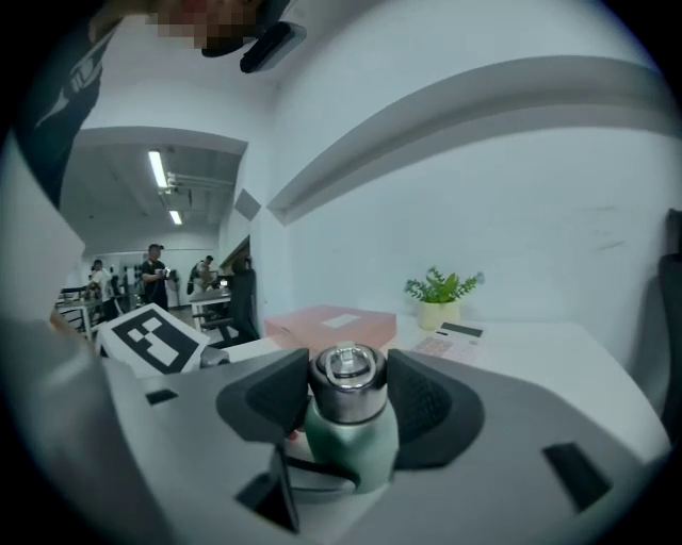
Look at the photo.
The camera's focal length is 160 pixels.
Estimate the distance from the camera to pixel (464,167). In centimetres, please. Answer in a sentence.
It's 39.7 centimeters away.
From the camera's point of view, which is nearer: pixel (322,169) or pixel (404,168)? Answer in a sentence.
It's pixel (404,168).
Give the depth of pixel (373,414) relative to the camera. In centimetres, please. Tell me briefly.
8.2 centimeters.
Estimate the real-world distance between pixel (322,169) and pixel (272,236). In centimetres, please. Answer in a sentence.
The distance is about 66.1 centimeters.
